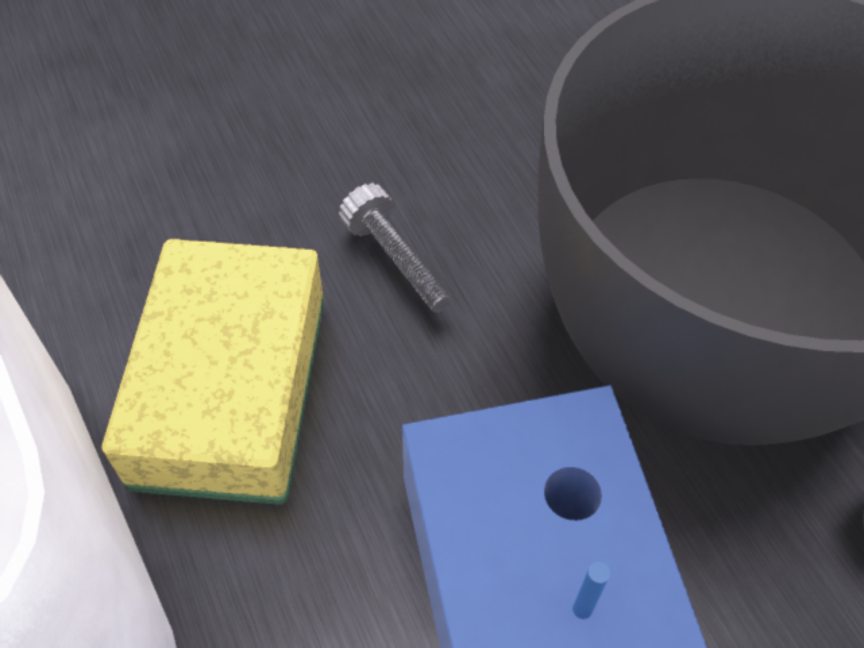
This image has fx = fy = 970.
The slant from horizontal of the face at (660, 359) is 85 degrees.
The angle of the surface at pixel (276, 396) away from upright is 89 degrees.
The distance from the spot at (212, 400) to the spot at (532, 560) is 13.2 centimeters.
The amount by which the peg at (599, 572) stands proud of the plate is 3.5 centimeters.
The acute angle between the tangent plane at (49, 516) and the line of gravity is 0 degrees.
